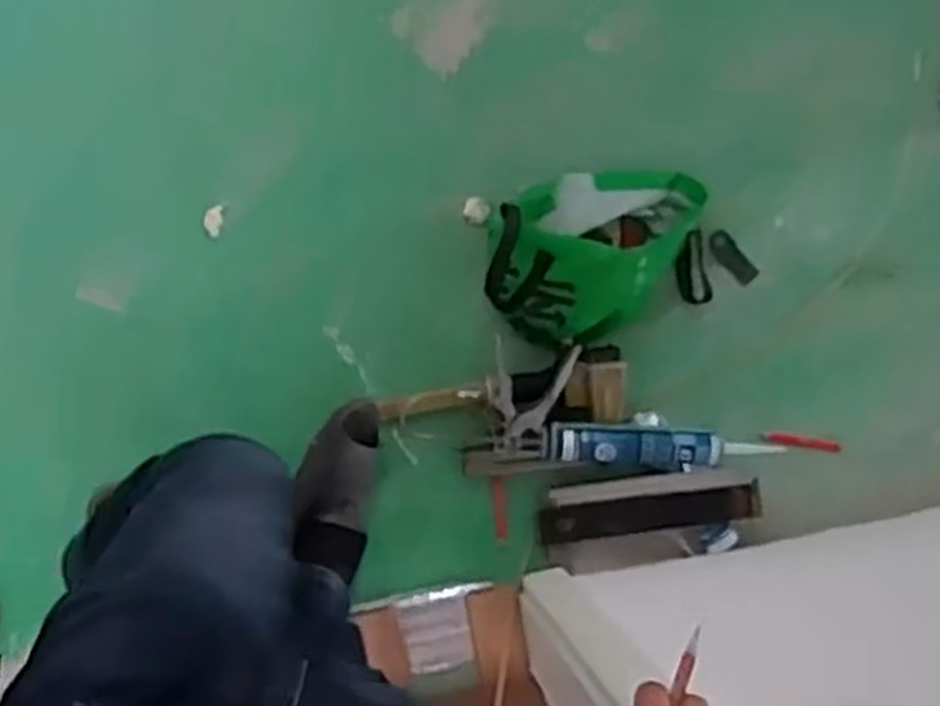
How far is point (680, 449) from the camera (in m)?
1.378
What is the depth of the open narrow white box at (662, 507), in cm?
144.7
